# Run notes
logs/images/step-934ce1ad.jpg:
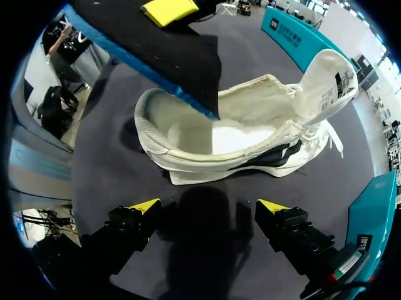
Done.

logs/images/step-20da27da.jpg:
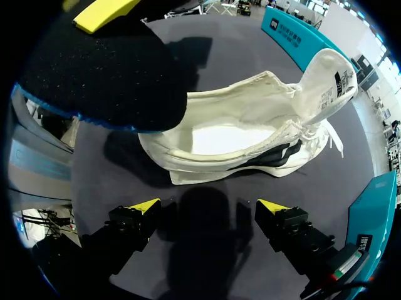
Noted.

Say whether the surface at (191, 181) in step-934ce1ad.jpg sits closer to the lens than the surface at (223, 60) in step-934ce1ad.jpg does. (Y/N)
Y
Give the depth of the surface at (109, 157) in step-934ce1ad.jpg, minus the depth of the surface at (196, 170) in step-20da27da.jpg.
57 mm
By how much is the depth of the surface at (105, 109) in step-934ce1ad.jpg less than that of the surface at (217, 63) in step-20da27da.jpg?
40 mm
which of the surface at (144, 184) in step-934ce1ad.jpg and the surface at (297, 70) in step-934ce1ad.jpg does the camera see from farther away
The surface at (297, 70) in step-934ce1ad.jpg
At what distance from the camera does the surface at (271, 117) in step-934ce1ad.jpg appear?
About 165 mm
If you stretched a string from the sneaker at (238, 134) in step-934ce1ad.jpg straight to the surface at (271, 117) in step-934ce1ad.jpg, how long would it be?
About 54 mm
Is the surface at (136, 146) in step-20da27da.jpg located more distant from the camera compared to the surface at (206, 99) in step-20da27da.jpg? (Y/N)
Y
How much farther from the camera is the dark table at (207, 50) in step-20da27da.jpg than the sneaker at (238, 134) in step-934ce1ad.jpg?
85 mm
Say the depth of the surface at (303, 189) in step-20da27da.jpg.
About 179 mm
